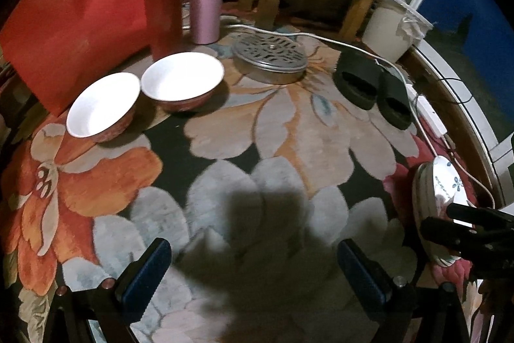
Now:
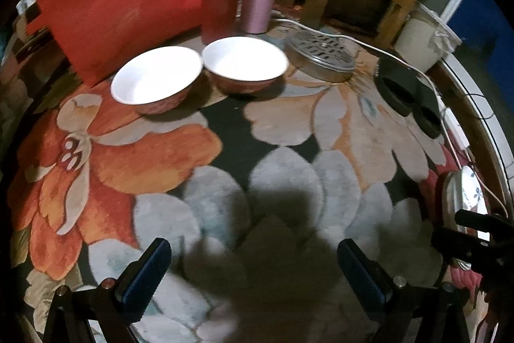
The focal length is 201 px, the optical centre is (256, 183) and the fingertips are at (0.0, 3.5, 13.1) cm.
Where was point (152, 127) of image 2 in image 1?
[105, 153]
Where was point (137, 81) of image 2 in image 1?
[90, 110]
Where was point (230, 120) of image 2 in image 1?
[171, 139]
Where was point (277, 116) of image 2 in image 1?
[217, 129]
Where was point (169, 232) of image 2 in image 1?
[121, 249]
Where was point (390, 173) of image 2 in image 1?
[346, 174]
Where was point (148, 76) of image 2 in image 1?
[99, 104]
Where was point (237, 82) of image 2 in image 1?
[171, 103]
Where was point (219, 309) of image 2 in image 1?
[168, 318]
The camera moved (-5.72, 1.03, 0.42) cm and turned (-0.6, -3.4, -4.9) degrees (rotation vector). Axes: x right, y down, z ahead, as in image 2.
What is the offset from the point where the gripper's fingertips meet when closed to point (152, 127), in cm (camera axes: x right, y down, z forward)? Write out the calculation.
In image 1: (105, 153)
Lens distortion: too large to triangulate
Depth by eye ≈ 21.5 cm
Right of the camera ≈ -12.7 cm
Down from the camera ≈ -6.8 cm
Offset = (right, down, depth) − fingertips = (-12.7, -6.8, 21.5) − (0.0, 3.5, 13.1) = (-12.7, -10.3, 8.4) cm
Between the fingers? no
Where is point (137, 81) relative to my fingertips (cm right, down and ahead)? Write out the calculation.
In image 1: (90, 110)
Lens distortion: too large to triangulate
Depth by eye ≈ 20.8 cm
Right of the camera ≈ -16.0 cm
Down from the camera ≈ -13.7 cm
Offset = (right, down, depth) − fingertips = (-16.0, -13.7, 20.8) − (0.0, 3.5, 13.1) = (-16.0, -17.2, 7.7) cm
Between the fingers? no
